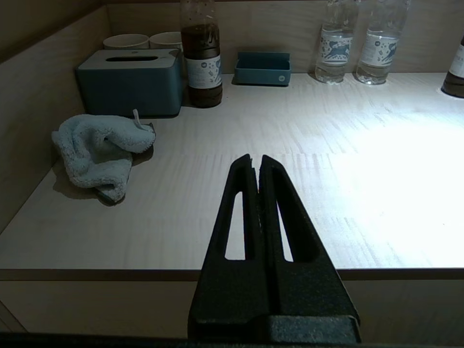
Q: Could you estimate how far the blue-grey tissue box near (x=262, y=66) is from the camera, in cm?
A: The range from the camera to the blue-grey tissue box near (x=262, y=66) is 66 centimeters.
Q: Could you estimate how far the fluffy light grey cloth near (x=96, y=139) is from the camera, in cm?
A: The range from the camera to the fluffy light grey cloth near (x=96, y=139) is 40 centimeters.
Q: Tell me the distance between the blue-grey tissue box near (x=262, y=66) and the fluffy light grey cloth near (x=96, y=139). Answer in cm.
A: The distance separating the blue-grey tissue box near (x=262, y=66) and the fluffy light grey cloth near (x=96, y=139) is roughly 40 centimeters.
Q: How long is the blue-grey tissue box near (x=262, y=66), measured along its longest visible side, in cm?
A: Based on the photo, the length of the blue-grey tissue box near (x=262, y=66) is estimated at 12 centimeters.
